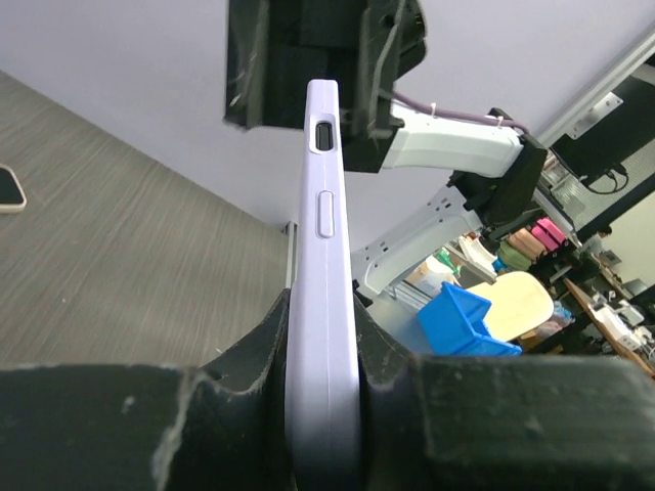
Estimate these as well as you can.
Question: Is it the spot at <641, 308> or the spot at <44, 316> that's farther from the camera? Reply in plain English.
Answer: Farther: the spot at <641, 308>

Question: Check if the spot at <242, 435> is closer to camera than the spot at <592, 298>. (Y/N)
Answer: Y

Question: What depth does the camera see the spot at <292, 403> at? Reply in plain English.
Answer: Close to 2.8 inches.

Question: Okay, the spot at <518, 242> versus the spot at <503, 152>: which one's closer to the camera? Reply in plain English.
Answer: The spot at <503, 152> is closest.

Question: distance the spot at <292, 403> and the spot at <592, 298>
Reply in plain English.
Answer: Estimated: 136.0 inches.

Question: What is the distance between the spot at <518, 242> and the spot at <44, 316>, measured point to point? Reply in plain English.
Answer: It's about 175.3 inches.

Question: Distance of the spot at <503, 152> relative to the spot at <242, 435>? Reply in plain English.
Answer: Estimated: 18.6 inches.

